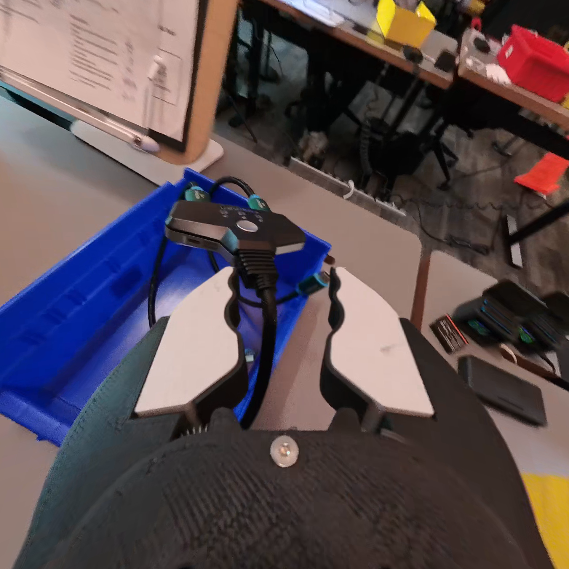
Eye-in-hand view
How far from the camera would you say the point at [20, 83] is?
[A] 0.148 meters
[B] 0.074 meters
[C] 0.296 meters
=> [C]
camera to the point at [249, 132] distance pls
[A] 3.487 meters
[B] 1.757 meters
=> [B]
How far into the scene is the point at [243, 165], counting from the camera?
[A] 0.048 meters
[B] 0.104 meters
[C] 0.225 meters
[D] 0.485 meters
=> [D]
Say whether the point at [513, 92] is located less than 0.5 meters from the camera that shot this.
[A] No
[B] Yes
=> [A]
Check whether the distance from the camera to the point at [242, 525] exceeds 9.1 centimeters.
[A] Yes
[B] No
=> [B]
